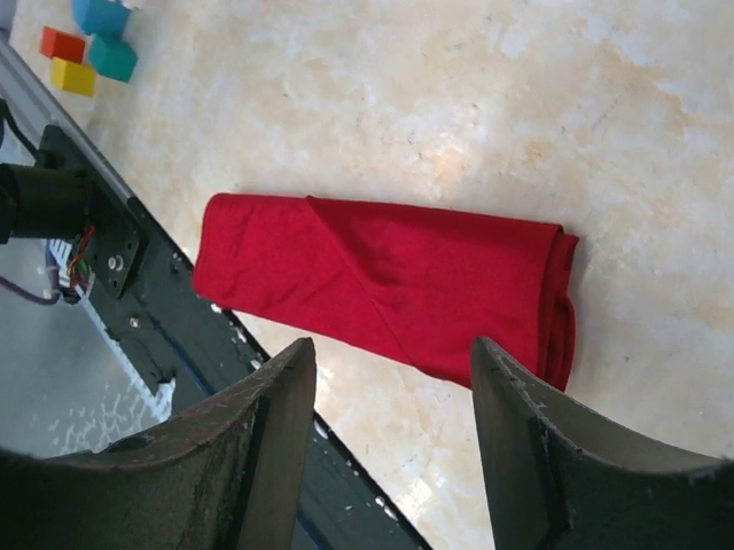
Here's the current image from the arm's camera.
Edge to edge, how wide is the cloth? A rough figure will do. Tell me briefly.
Roughly 8 centimetres.
